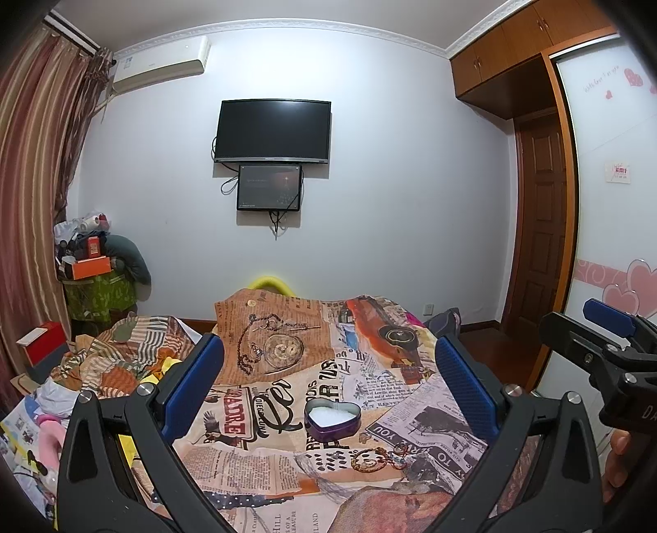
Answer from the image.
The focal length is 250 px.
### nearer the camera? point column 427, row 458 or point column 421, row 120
point column 427, row 458

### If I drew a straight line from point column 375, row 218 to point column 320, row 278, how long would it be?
0.55 meters

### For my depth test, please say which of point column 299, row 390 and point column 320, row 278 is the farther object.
point column 320, row 278

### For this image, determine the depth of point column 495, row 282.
1.97 meters

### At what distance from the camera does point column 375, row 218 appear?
1.67 meters

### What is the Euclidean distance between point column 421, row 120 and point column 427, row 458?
1.98 meters

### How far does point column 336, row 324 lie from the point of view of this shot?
0.97 meters

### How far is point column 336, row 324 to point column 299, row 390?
0.47 meters

